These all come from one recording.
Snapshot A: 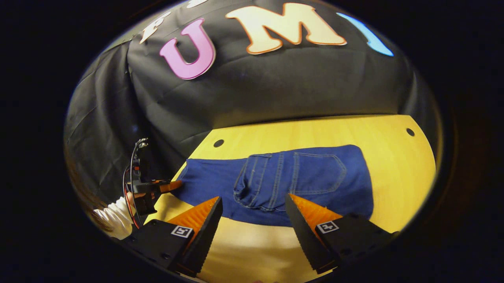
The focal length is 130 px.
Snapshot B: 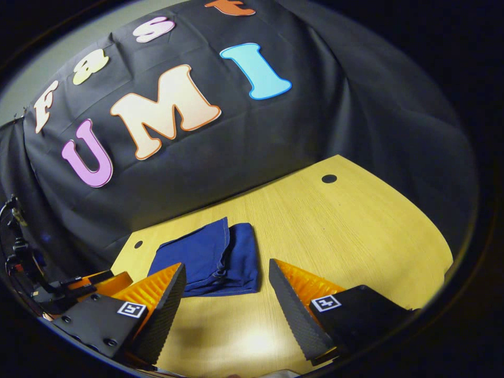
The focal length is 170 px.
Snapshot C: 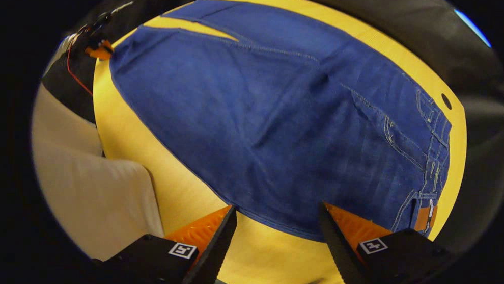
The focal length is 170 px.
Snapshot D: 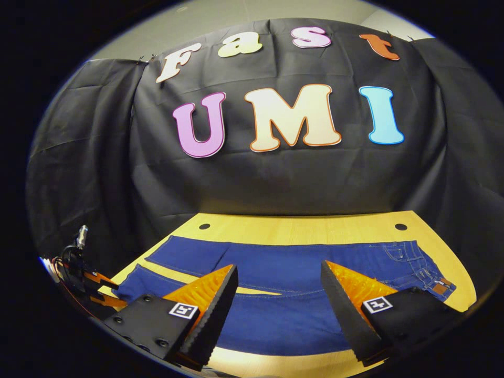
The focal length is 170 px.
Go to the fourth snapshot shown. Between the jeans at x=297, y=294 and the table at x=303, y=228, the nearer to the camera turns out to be the jeans.
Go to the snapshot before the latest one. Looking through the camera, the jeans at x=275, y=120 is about 18.5 centimetres away.
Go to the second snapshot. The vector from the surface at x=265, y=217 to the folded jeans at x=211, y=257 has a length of 23.1 centimetres.
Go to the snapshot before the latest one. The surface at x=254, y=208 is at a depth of 16.6 centimetres.
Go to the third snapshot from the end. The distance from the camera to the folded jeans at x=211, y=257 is 39.9 centimetres.
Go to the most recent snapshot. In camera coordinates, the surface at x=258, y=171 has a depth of 66.6 centimetres.
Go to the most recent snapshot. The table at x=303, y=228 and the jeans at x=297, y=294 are 32.0 centimetres apart.
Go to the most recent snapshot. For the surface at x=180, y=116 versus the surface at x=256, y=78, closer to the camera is the surface at x=256, y=78.
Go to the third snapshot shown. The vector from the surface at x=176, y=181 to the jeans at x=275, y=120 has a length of 15.8 centimetres.
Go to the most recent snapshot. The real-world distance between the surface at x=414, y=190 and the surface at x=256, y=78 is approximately 89.5 centimetres.
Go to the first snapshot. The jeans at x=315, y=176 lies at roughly 25.0 centimetres from the camera.
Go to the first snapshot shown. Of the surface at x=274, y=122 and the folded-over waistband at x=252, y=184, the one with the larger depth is the surface at x=274, y=122.
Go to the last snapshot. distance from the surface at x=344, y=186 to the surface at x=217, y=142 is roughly 55.4 centimetres
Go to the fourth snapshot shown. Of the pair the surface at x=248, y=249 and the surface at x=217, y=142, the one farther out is the surface at x=217, y=142.
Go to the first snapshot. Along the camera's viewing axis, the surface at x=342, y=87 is 34.4 centimetres out.
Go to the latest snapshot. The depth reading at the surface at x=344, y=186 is 58.2 centimetres.
